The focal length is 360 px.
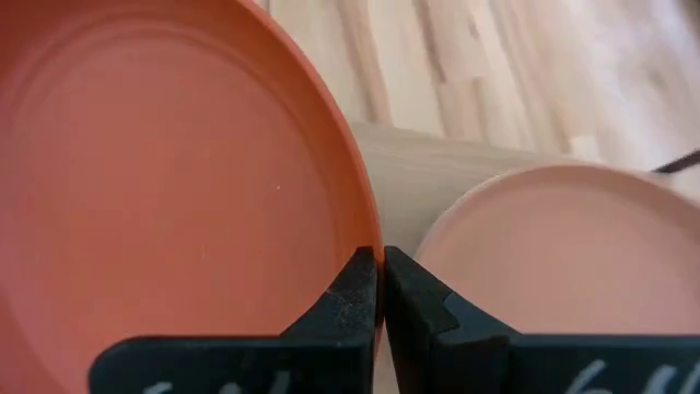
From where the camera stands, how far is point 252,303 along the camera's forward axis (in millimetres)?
128

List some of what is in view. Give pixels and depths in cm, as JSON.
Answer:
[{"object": "peach plate", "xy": [569, 246], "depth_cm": 21.3}, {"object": "shelf", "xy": [439, 180], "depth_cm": 24.0}]

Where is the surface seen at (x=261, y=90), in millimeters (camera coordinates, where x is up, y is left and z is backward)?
(37, 30, -121)

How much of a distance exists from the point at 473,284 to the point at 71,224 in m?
0.203

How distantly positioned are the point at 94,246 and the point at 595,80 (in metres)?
0.378

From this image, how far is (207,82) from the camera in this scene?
4.88 inches

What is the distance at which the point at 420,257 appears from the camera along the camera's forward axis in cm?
20.8

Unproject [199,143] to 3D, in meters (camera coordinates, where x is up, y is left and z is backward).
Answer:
(0.020, 0.054, -0.127)

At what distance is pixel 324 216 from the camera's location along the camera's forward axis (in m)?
0.121

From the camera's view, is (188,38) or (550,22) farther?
(550,22)

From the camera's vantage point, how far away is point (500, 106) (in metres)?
0.303

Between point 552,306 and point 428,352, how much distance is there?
0.185m

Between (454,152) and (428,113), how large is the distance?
0.238ft

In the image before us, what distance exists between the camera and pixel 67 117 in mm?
133

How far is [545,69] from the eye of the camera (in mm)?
311

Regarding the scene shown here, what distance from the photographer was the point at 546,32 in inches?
12.72

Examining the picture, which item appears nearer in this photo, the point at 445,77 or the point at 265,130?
the point at 265,130

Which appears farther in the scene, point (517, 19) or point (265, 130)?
point (517, 19)
